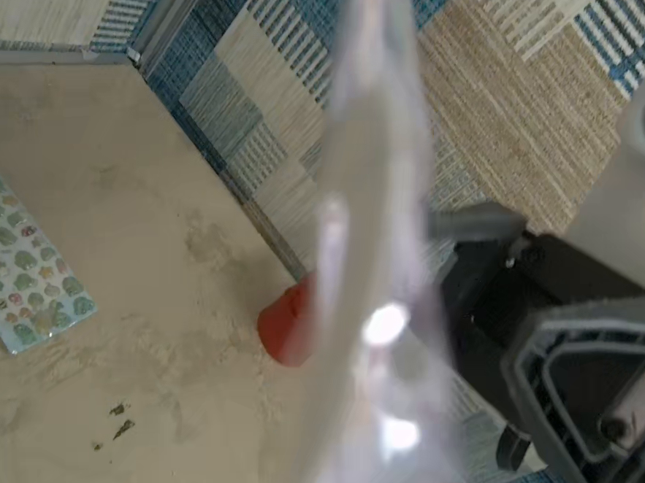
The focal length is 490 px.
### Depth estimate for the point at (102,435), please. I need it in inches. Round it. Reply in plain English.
Seen from the camera, the point at (102,435) lies at a depth of 18 in.

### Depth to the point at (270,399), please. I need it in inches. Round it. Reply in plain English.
The distance between the lens and the point at (270,399) is 24 in.

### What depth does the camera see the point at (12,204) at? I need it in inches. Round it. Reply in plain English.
Measured from the camera, the point at (12,204) is 20 in away.

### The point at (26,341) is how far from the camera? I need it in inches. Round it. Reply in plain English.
The estimated depth of the point at (26,341) from the camera is 18 in.

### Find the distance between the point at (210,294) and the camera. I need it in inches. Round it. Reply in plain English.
Relative to the camera, the point at (210,294) sits at a depth of 25 in.

